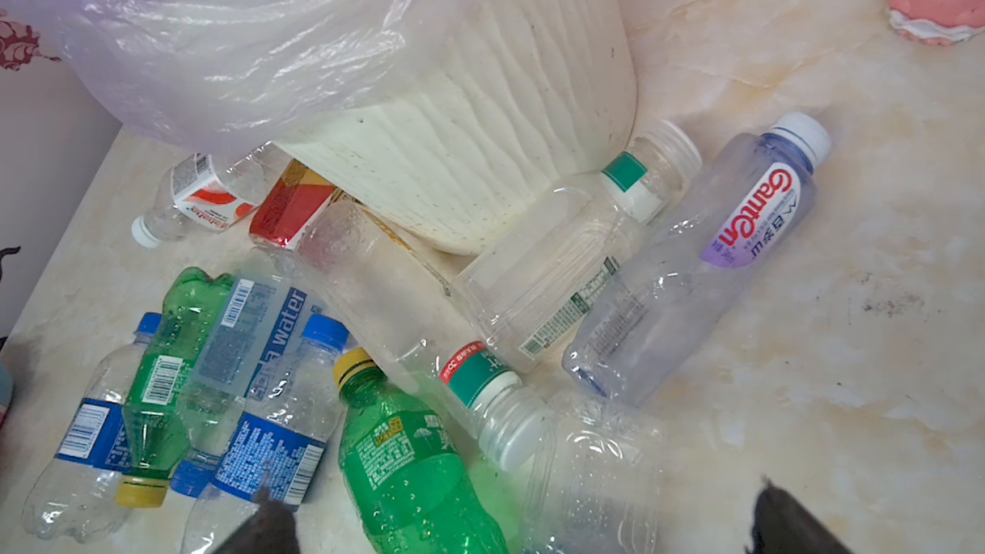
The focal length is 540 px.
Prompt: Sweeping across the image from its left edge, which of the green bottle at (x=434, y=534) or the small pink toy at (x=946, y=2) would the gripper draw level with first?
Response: the green bottle

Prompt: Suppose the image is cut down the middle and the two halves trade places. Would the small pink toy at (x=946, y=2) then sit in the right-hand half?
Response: no

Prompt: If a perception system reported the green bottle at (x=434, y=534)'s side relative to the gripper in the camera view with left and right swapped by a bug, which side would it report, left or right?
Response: right

